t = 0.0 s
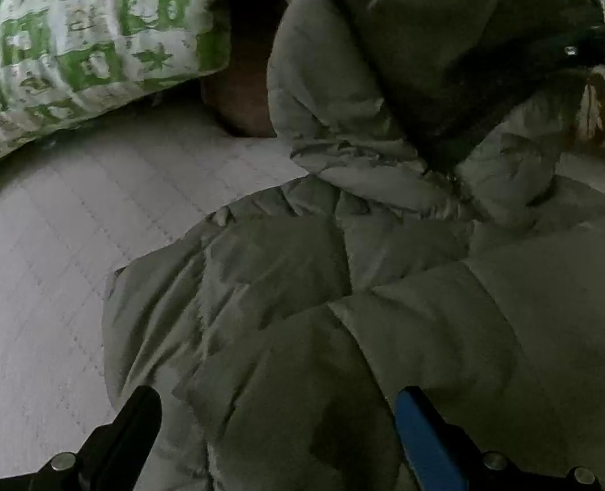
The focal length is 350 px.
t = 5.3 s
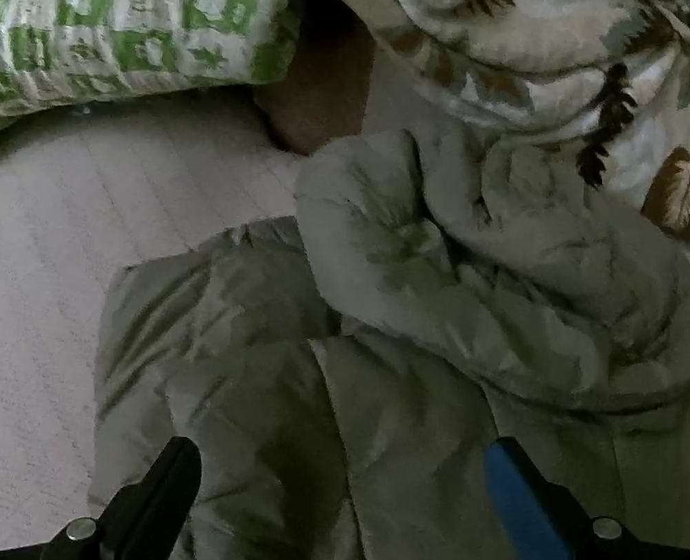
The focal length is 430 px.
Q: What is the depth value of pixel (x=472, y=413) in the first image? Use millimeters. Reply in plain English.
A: It's 118 millimeters away.
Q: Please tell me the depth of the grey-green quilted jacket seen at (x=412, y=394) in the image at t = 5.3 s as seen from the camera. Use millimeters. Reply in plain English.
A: 183 millimeters.
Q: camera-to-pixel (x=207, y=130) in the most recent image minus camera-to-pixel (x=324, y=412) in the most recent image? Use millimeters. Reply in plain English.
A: Around 195 millimeters deeper.
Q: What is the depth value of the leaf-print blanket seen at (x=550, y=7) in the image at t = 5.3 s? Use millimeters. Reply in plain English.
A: Looks like 307 millimeters.
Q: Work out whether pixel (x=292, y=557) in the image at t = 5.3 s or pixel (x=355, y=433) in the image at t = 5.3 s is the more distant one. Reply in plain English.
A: Looks like pixel (x=355, y=433) in the image at t = 5.3 s.
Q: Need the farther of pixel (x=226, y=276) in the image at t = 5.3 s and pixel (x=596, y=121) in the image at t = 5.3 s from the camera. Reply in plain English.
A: Looks like pixel (x=596, y=121) in the image at t = 5.3 s.
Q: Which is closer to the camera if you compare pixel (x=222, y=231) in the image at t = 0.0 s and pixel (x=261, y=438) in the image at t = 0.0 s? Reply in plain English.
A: Pixel (x=261, y=438) in the image at t = 0.0 s sits closer.
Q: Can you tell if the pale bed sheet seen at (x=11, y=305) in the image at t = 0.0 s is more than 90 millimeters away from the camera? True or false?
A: True
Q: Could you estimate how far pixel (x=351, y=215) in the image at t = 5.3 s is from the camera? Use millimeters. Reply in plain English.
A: 209 millimeters or so.
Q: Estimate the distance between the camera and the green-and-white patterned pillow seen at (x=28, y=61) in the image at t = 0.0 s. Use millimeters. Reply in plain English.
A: Looks like 164 millimeters.
